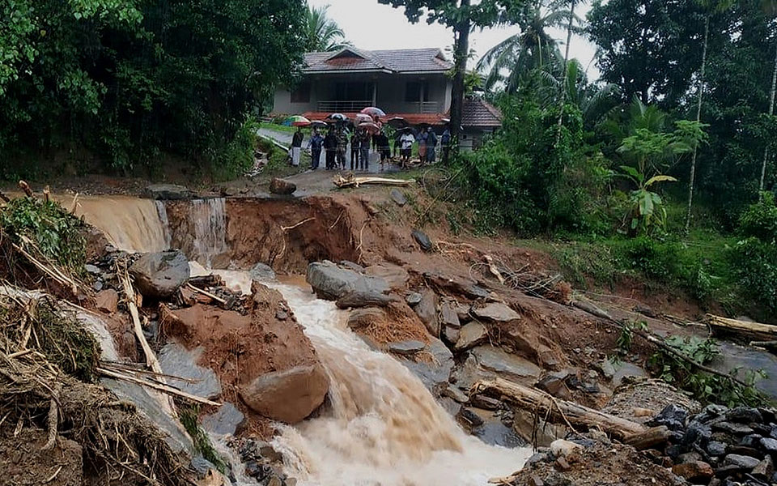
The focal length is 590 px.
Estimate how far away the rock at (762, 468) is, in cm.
582.4
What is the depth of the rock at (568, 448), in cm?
695.7
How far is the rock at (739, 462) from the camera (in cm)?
598.4
